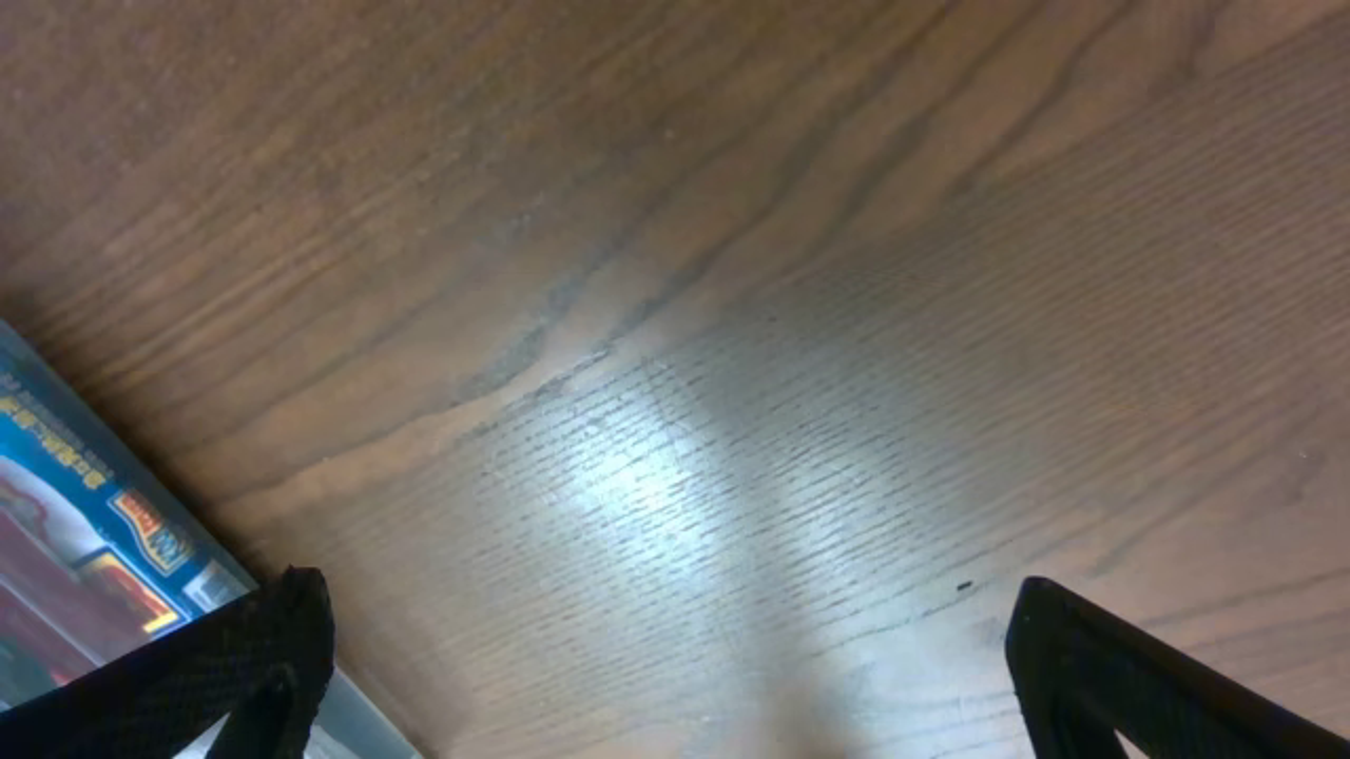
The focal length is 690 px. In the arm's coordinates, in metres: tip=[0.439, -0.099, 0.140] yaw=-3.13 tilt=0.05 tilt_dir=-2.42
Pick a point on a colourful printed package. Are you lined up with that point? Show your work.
Colourful printed package: pixel (114, 568)
Going straight down, the gripper lands at: (655, 308)
Offset right in the image ~ -0.195 m
Offset up in the image ~ -0.091 m
Image right, in the arm's axes = (cos(yaw), sin(yaw)) = (cos(-3.13), sin(-3.13)) = (-1.000, -0.012)
Image up, in the arm's axes = (-sin(yaw), cos(yaw)) = (0.012, -1.000)
Move = offset right * image right + offset up * image up = -0.195 * (-1.000, -0.012) + (-0.091) * (0.012, -1.000) = (0.194, 0.093) m
Target = tip + move = (0.439, -0.099) + (0.194, 0.093) = (0.633, -0.006) m
Length of the move = sqrt(0.194**2 + 0.093**2) = 0.215 m
Lined up (within 0.02 m)? 0.215 >= 0.02, so no
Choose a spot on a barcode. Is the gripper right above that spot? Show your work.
Barcode: pixel (214, 589)
Going straight down, the gripper lands at: (655, 308)
Offset right in the image ~ -0.169 m
Offset up in the image ~ -0.108 m
Image right, in the arm's axes = (cos(yaw), sin(yaw)) = (cos(-3.13), sin(-3.13)) = (-1.000, -0.012)
Image up, in the arm's axes = (-sin(yaw), cos(yaw)) = (0.012, -1.000)
Move = offset right * image right + offset up * image up = -0.169 * (-1.000, -0.012) + (-0.108) * (0.012, -1.000) = (0.168, 0.110) m
Target = tip + move = (0.439, -0.099) + (0.168, 0.110) = (0.607, 0.011) m
Length of the move = sqrt(0.168**2 + 0.110**2) = 0.201 m
Lined up (within 0.02 m)? 0.201 >= 0.02, so no
